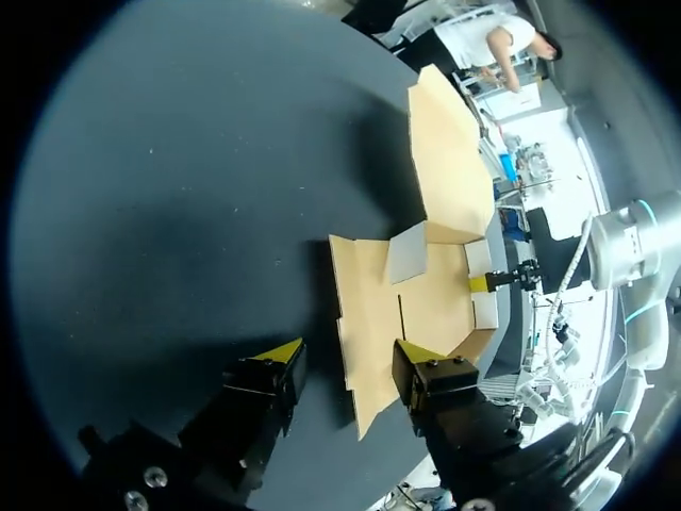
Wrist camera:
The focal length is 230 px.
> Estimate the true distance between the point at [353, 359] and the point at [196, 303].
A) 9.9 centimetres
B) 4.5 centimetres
A) 9.9 centimetres
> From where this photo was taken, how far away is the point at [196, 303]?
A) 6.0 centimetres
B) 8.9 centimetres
B) 8.9 centimetres
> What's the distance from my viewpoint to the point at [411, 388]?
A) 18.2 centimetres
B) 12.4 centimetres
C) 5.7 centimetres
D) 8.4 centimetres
D) 8.4 centimetres
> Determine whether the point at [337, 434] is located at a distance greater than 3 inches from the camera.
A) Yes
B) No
A) Yes
